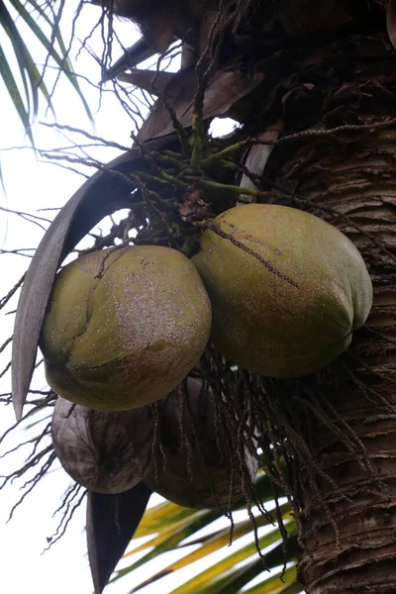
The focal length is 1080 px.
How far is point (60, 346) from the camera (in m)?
1.330
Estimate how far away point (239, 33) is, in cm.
171.8
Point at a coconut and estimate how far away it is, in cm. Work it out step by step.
Pixel: (281, 289)
Edge pixels: (222, 214), (335, 356)
Apparent size = sqrt((335 - 222)**2 + (356 - 214)**2) = 181 px
Real size ~ 23.1 cm
Distance from the camera = focal length * real size / apparent size = 1080 * 23.1 / 181 = 137.8 cm
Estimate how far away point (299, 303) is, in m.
1.340
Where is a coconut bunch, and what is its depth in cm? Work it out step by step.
Pixel: (171, 308)
Edge pixels: (41, 346), (364, 266)
Apparent size = sqrt((364 - 41)**2 + (346 - 266)**2) = 333 px
Real size ~ 41.7 cm
Distance from the camera = focal length * real size / apparent size = 1080 * 41.7 / 333 = 135.2 cm
